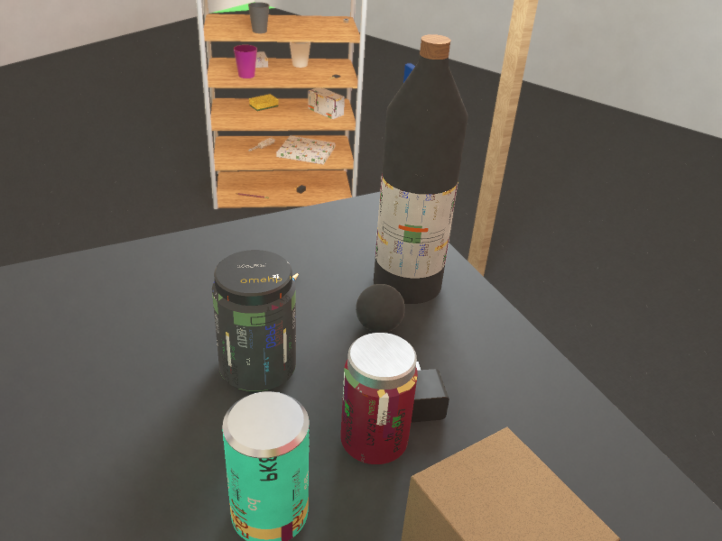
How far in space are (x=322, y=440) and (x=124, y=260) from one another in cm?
39.1

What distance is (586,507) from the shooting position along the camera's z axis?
1.649 feet

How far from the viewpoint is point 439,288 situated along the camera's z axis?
85.6cm

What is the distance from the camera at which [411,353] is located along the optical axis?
60.3 centimetres

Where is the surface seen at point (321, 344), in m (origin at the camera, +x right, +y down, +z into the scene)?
(-0.044, 0.084, 0.775)

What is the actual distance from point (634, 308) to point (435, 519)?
79.94 inches

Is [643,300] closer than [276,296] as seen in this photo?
No

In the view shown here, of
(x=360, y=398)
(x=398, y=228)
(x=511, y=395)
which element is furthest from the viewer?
(x=398, y=228)

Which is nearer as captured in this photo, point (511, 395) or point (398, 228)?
point (511, 395)

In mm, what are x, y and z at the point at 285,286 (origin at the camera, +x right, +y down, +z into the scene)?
(-72, 15, 652)

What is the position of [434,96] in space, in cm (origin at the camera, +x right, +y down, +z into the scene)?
(7.5, -17.9, 70.2)

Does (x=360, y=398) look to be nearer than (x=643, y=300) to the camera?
Yes

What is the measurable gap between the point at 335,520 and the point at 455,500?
0.457ft

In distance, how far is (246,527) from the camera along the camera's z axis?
1.825 feet

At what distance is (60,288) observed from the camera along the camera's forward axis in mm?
832

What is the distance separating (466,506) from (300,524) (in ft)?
0.505

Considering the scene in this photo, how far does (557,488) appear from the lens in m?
0.515

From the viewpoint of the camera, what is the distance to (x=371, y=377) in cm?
57.8

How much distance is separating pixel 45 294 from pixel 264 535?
44.1cm

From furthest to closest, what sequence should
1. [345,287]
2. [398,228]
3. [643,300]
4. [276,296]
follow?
[643,300]
[345,287]
[398,228]
[276,296]

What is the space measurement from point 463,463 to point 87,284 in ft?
1.756

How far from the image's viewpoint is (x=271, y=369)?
0.691m

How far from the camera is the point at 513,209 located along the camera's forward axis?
2.830 meters
